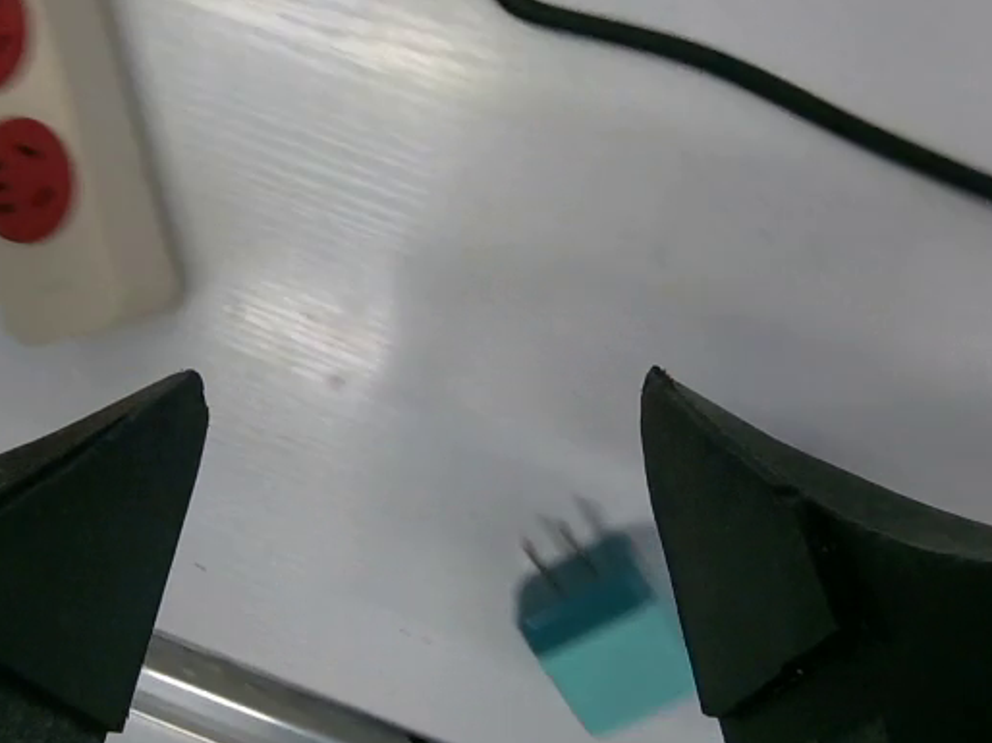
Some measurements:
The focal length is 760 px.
After mirroring the image top-to-bottom, on which side of the gripper, right or left, would the teal two-prong plug sit? -> right
Judging by the camera image, is 'the gripper is not to the right of the teal two-prong plug' true or false? -> true
